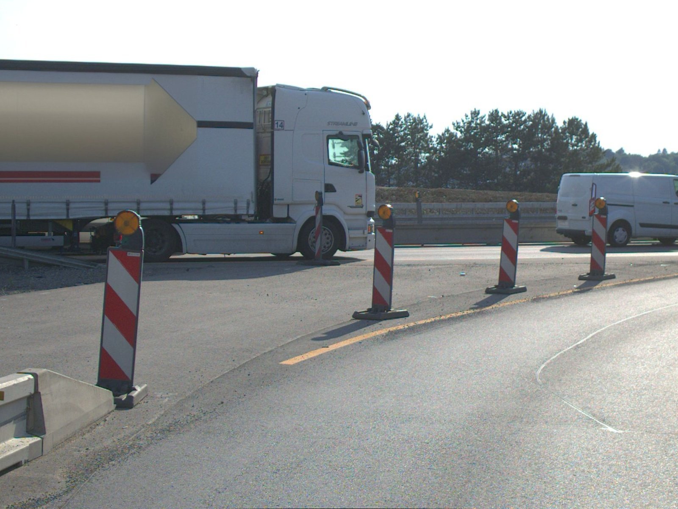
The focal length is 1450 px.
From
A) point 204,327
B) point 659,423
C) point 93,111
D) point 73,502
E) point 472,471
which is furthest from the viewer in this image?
point 93,111

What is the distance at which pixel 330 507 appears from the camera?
780cm

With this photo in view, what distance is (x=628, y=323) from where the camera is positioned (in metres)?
19.2

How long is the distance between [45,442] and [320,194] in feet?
74.2

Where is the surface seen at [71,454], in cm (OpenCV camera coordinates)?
(-167, 124, 905)

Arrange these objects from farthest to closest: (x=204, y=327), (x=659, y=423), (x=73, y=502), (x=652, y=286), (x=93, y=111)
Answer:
(x=93, y=111) → (x=652, y=286) → (x=204, y=327) → (x=659, y=423) → (x=73, y=502)

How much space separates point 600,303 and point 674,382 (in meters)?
8.26

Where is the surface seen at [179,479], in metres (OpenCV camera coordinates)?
(-0.92, 1.29, 8.38)

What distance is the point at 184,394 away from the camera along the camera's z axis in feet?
39.0

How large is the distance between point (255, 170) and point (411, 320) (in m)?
12.0

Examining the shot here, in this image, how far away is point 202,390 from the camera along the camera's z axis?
1231 cm

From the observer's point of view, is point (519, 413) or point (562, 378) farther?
point (562, 378)

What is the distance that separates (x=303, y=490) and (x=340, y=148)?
2360 centimetres

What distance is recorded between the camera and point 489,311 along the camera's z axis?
20.4 metres

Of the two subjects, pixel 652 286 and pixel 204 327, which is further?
pixel 652 286

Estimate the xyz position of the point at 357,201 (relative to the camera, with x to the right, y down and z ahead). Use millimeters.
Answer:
(392, -1143, 31567)

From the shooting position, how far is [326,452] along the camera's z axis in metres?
9.50

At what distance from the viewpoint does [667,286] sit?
2532 centimetres

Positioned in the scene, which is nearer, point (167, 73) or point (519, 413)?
point (519, 413)

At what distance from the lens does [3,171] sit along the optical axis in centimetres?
2851

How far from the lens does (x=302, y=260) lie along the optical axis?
30837 millimetres

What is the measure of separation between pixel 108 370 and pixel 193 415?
9.00ft

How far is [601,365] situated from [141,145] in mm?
16410
